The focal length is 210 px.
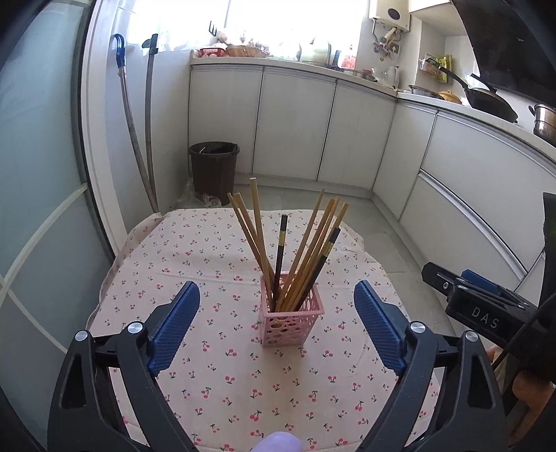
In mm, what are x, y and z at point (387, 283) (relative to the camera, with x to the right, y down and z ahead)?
(252, 130, 436)

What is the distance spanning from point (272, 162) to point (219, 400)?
1.188 metres

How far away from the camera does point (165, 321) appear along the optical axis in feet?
0.259

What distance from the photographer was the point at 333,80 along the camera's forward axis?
0.940 metres

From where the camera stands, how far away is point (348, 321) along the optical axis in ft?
1.146

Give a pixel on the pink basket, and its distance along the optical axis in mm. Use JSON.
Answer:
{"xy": [291, 322], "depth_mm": 258}

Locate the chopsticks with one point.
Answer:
(306, 250)

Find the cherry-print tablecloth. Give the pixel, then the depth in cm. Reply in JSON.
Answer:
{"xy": [215, 264], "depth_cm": 42.1}

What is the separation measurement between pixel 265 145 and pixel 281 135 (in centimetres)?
10.8

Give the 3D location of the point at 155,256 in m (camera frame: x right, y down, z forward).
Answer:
(-0.268, 0.065, 0.413)

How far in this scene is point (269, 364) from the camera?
0.893 feet

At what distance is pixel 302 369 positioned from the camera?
0.269 metres

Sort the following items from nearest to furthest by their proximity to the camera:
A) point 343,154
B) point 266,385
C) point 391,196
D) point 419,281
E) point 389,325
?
point 389,325 < point 266,385 < point 419,281 < point 391,196 < point 343,154

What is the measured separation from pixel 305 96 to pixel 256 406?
1241 millimetres

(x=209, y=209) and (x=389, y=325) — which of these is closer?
(x=389, y=325)

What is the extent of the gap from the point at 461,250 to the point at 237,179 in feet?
4.048

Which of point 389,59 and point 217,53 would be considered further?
point 389,59

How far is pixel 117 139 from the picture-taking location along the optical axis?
45.2 cm

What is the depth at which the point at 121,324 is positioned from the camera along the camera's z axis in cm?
26.6

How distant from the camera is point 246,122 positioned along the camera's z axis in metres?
1.073
